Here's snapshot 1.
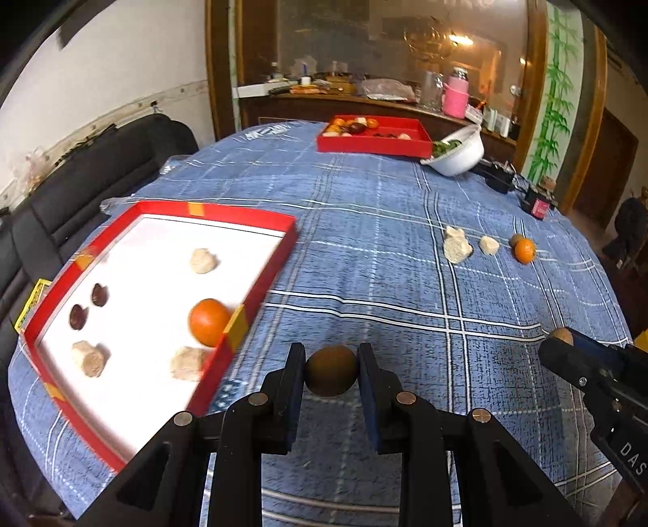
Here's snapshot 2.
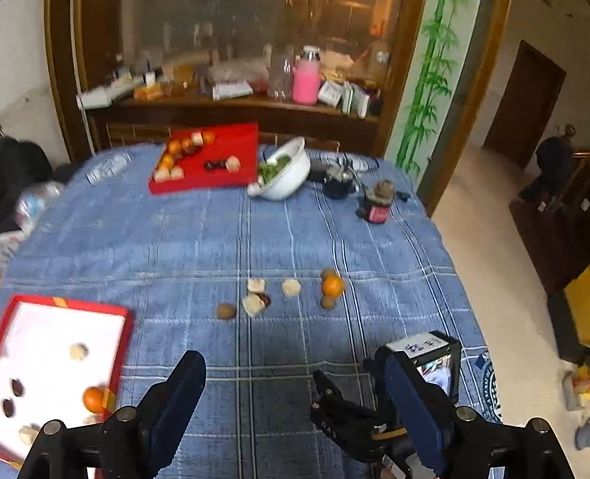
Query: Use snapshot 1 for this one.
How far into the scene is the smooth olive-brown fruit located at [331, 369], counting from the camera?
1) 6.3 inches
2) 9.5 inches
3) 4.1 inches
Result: 3
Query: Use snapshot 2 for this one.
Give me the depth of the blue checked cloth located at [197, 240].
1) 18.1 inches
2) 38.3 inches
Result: 1
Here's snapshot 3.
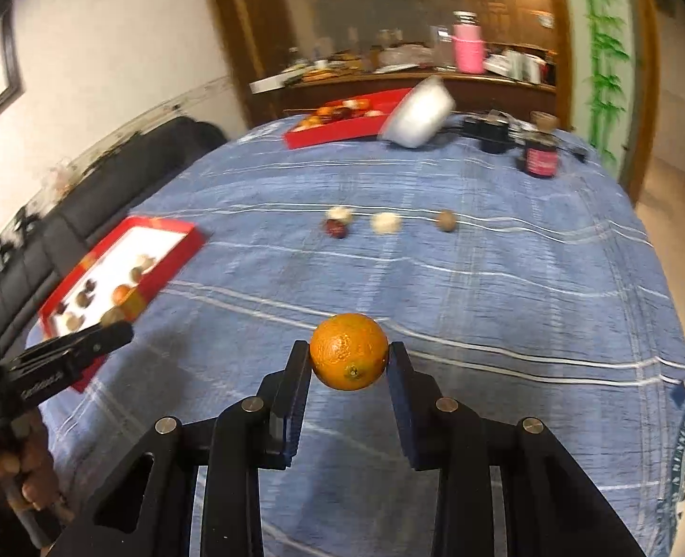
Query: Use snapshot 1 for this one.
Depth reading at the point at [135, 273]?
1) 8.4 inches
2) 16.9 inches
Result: 1
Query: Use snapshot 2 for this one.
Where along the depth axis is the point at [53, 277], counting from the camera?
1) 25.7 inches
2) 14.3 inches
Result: 2
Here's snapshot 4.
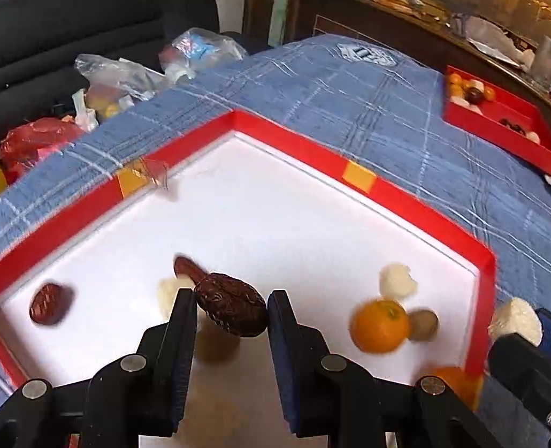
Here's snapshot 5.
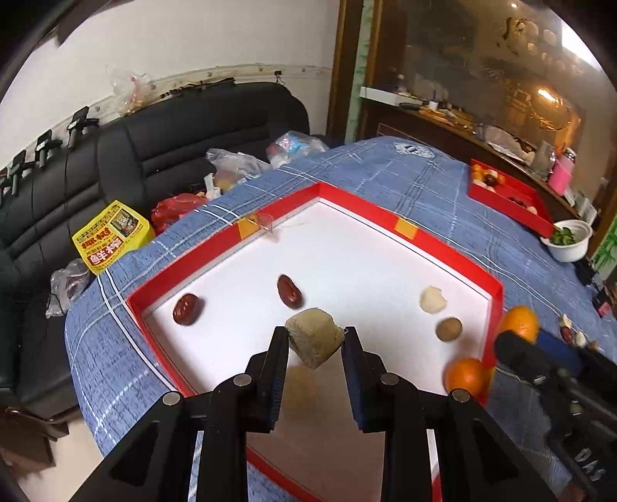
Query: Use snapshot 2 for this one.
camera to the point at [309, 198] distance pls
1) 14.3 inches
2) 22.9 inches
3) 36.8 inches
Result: 2
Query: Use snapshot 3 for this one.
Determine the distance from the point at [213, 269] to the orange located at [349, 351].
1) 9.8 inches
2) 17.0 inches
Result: 1
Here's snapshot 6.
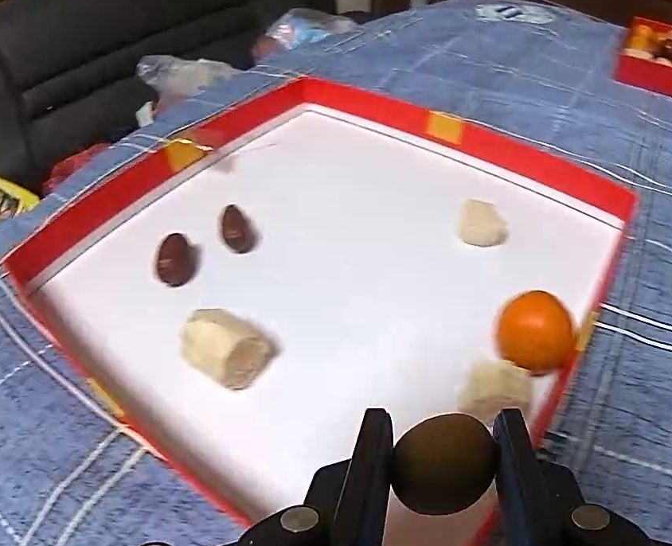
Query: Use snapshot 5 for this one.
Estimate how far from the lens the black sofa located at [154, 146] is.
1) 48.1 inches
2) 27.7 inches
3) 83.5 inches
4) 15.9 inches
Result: 2
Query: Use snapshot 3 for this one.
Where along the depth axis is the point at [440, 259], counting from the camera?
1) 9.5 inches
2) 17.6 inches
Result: 1
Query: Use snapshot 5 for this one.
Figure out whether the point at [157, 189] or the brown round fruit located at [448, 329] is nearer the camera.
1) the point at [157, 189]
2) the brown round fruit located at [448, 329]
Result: 2
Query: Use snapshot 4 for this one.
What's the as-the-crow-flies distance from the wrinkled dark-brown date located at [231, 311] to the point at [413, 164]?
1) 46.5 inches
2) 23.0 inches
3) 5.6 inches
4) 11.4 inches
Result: 4
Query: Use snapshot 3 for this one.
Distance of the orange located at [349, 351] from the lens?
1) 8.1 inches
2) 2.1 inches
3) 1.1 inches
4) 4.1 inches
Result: 4
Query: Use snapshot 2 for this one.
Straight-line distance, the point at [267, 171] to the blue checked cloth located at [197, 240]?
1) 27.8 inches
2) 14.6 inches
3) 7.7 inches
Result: 3
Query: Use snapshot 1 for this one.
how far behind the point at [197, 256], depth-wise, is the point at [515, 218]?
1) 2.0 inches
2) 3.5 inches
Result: 2
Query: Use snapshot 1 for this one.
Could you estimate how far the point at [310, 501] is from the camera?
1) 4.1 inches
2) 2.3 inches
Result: 1
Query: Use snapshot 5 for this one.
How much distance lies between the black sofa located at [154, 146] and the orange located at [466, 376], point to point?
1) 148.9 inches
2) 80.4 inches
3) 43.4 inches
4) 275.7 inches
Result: 3
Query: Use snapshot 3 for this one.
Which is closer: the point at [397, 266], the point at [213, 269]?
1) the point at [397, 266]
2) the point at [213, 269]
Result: 1
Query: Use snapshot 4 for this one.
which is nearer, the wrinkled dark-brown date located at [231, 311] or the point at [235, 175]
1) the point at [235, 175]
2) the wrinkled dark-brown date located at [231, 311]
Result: 2
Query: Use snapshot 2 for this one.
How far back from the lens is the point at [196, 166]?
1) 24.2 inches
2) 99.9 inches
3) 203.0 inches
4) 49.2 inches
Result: 1
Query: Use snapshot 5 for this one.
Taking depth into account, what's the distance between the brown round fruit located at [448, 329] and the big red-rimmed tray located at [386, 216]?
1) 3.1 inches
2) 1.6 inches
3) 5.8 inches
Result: 3
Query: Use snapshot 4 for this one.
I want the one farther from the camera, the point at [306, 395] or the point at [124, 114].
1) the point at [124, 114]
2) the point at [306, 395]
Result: 1
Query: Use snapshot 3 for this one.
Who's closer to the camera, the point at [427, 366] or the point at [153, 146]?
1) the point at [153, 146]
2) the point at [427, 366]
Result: 2
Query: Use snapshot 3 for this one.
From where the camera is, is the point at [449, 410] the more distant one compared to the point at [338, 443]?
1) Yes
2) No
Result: 2
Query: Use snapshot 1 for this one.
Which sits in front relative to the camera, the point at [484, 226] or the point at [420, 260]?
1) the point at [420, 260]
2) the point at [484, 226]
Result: 1
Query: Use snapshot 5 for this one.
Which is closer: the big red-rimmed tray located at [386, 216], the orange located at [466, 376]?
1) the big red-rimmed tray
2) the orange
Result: 2
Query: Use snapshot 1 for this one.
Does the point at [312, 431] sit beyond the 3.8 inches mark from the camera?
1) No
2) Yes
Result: 2
